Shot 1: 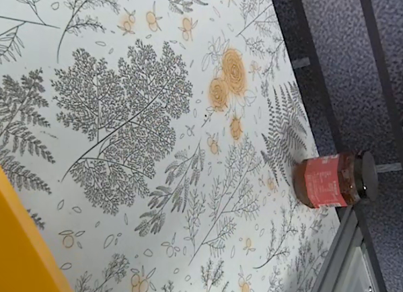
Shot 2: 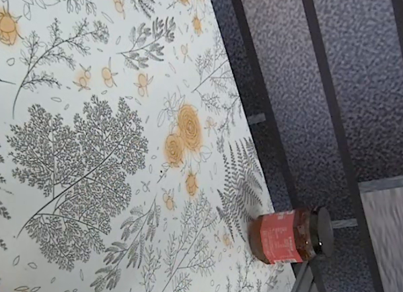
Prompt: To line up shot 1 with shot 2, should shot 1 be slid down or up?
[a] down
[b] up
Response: a

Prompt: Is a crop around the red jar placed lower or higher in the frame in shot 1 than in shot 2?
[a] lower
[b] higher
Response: b

